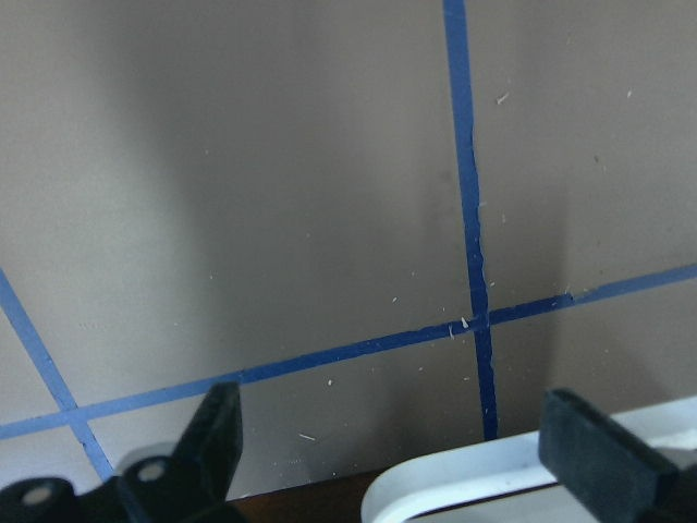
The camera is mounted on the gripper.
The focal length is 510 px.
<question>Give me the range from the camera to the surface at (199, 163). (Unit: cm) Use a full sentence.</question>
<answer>The range from the camera to the surface at (199, 163) is 24.1 cm.</answer>
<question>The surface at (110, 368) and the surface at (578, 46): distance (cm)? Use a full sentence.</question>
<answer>The Euclidean distance from the surface at (110, 368) to the surface at (578, 46) measures 29.2 cm.</answer>
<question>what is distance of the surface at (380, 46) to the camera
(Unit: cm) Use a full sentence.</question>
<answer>The distance between the lens and the surface at (380, 46) is 22.8 cm.</answer>
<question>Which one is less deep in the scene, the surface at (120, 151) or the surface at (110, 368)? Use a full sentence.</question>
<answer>In the comparison between the surface at (120, 151) and the surface at (110, 368), the closer to the camera is the surface at (120, 151).</answer>
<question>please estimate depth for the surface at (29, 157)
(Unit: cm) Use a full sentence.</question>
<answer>The z-distance from the camera to the surface at (29, 157) is 23.1 cm.</answer>
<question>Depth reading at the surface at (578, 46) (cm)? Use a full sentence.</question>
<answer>From the viewpoint of this photo, the surface at (578, 46) is 23.8 cm away.</answer>
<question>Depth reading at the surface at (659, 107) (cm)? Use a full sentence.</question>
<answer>Relative to the camera, the surface at (659, 107) sits at a depth of 25.5 cm.</answer>
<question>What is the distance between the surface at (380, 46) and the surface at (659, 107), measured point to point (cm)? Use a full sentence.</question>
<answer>Measured point to point, the surface at (380, 46) and the surface at (659, 107) are 14.5 cm apart.</answer>
